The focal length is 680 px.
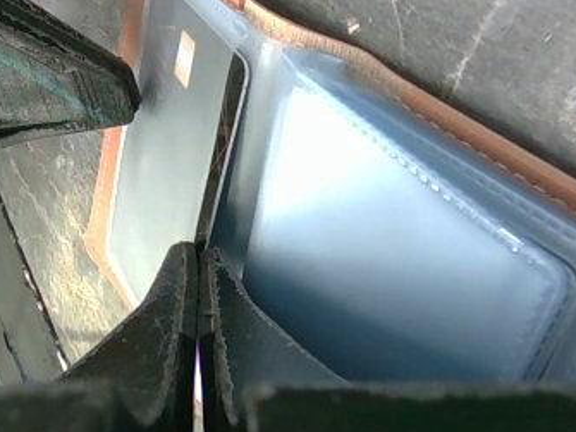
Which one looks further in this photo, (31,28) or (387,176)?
(31,28)

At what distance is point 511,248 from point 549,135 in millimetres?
19

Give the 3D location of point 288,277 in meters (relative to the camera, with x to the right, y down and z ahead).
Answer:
(0.000, 0.011, 0.123)

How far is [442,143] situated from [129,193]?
0.358 ft

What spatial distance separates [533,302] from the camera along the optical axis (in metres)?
0.083

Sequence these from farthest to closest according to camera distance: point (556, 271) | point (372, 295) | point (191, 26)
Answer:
point (191, 26), point (372, 295), point (556, 271)

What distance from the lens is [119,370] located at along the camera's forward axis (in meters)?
0.080

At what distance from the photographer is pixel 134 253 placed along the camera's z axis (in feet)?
0.610

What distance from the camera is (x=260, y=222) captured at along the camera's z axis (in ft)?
0.423

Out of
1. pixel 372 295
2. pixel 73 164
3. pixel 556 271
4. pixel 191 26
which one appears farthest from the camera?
pixel 73 164

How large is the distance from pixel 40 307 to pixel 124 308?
4.05 inches

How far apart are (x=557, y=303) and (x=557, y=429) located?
0.162 ft

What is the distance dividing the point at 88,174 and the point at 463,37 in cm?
16.0

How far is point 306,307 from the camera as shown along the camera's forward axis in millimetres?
119

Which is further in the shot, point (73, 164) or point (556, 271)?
point (73, 164)

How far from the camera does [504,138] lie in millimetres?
97

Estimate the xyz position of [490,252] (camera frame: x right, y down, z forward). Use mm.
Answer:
(25, 4, 87)

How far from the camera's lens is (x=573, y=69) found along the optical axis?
8.9 cm

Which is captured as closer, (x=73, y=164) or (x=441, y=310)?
(x=441, y=310)

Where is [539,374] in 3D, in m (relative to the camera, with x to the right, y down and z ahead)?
(0.030, 0.019, 0.086)

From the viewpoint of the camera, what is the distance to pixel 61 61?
151 mm

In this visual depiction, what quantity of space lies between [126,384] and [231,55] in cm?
7.5

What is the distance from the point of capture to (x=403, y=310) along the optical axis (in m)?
0.101
